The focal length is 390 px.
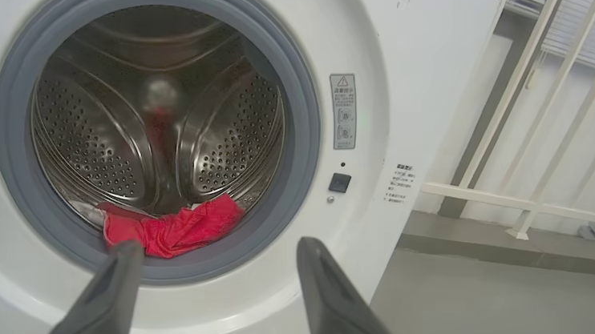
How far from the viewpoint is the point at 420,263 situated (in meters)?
1.493

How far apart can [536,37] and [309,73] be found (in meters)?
1.446

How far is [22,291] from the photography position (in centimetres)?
37.7

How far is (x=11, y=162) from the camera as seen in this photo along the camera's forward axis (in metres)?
0.338

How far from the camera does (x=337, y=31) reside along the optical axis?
0.407 m

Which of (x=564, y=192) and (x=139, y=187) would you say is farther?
(x=564, y=192)

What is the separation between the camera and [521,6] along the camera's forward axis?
1546 millimetres

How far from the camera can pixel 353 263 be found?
49.0cm

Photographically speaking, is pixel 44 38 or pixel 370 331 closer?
pixel 370 331

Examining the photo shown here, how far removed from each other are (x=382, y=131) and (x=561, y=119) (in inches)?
62.88

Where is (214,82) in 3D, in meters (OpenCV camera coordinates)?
(-0.150, -0.154, 0.717)

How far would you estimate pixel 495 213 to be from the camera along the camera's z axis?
1.922m

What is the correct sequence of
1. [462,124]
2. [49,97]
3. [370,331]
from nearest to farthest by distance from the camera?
[370,331]
[49,97]
[462,124]

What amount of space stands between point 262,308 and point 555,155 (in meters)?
1.704

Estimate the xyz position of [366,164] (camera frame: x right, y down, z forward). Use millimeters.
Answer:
(75, -1, 465)

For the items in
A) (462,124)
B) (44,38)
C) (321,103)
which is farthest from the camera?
(462,124)

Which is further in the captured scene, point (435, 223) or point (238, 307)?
point (435, 223)

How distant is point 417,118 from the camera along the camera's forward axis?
44.9 centimetres

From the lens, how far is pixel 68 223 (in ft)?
1.291

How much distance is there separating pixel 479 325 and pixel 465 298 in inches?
5.09

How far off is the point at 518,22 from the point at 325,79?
4.847ft

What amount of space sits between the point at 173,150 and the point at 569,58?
1.552m

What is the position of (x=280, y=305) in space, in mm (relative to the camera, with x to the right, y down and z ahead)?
(-20, 176, 483)
